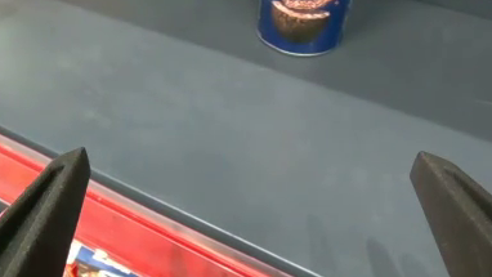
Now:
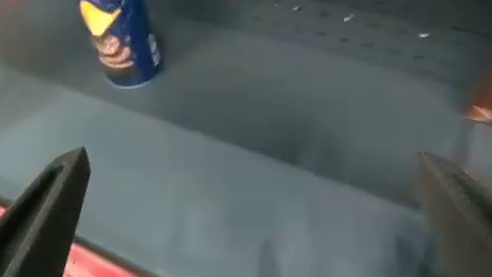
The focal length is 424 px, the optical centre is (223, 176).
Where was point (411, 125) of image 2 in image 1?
out of view
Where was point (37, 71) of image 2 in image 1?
[145, 21]
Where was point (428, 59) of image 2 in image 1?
out of view
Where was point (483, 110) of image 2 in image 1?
out of view
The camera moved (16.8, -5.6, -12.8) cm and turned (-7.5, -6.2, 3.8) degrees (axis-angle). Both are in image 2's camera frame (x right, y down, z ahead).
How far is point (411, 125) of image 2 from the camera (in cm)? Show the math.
Match in image 1: out of view, so can't triangulate
Depth by eye ≈ 37.7 cm
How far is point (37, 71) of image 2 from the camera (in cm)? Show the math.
Match in image 1: (145, 21)
Lens distortion: small
With the camera's turn undone = (145, 21) rotated by (7.5, 6.2, -3.8) degrees = (176, -38)
Shift in x = 176 - 37 = 139 px
Pixels from centre = 176 - 223 = -47 px
Depth = (focal length × move right - pixels from centre × move ahead) / shift = (424 × 16.8 - (-47) × (-12.8)) / 139 = (7123.2 - 601.6) / 139 = 6521.6 / 139 = 46.9 cm
